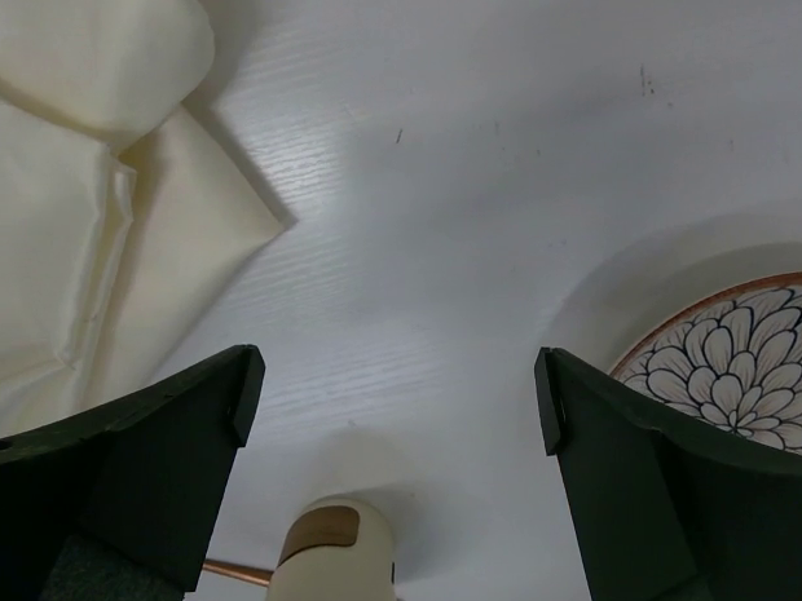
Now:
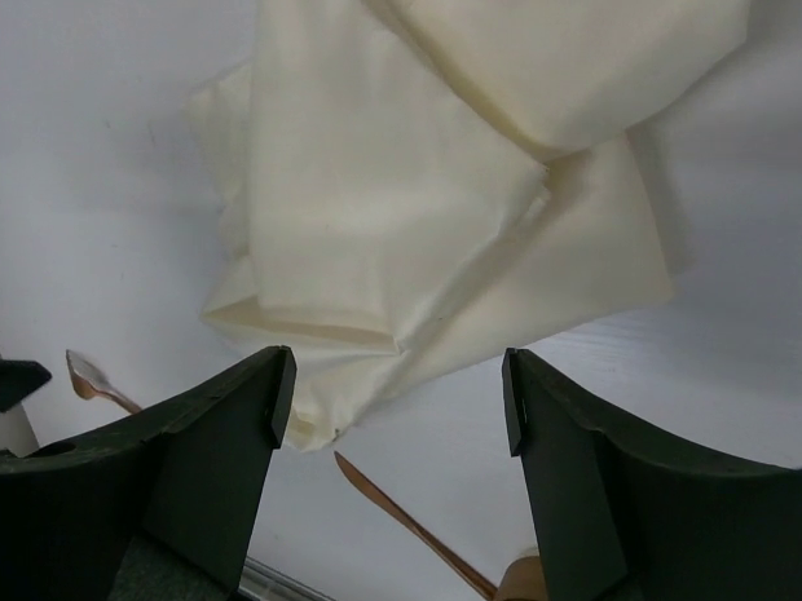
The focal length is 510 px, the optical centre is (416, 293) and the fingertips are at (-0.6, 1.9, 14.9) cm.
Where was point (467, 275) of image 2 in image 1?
[97, 261]
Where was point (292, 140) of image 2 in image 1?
out of view
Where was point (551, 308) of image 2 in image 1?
[198, 264]
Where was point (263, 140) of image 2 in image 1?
out of view
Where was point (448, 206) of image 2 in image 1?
[47, 203]
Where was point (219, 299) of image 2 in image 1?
out of view
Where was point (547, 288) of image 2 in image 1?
[181, 252]
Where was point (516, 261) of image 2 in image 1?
[143, 239]
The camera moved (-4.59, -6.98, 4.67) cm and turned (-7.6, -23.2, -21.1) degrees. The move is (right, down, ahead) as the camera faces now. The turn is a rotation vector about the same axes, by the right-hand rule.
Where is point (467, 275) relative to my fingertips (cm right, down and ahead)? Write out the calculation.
In image 1: (97, 261)
Lens distortion: small
Without the rotation = (97, 261) rotated by (7.6, 23.2, 21.1) degrees = (368, 136)
Disparity in y = 136 − 275 = -139 px
Pixels from centre = 136 − 293 = -157 px
Depth = (focal length × move down − pixels from centre × move ahead) ÷ disparity = (510 × (-6.98) − (-157) × 4.67) ÷ (-139) = (-3559.8 − (-733.19)) ÷ (-139) = -2826.61 ÷ (-139) = 20.3 cm
Right of the camera = (x − centre x) × depth ÷ focal length = (467 − 416) × 20.3 ÷ 510 = 2.0 cm
Down from the camera = (y − centre y) × depth ÷ focal length = (275 − 293) × 20.3 ÷ 510 = -0.7 cm
From the fingertips = (right, down, depth) − fingertips = (2.0, -0.7, 20.3) − (-0.6, 1.9, 14.9) = (2.6, -2.6, 5.4) cm
Between the fingers? no
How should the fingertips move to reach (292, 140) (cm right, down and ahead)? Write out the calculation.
In image 1: out of view, so can't triangulate
Estimated depth ≈ 23.8 cm
Right of the camera = (x − centre x) × depth ÷ focal length = (292 − 416) × 23.8 ÷ 510 = -5.8 cm
Down from the camera = (y − centre y) × depth ÷ focal length = (140 − 293) × 23.8 ÷ 510 = -7.1 cm
From the fingertips = (right, down, depth) − fingertips = (-5.8, -7.1, 23.8) − (-0.6, 1.9, 14.9) = (-5.2, -9.0, 8.9) cm
Between the fingers? no
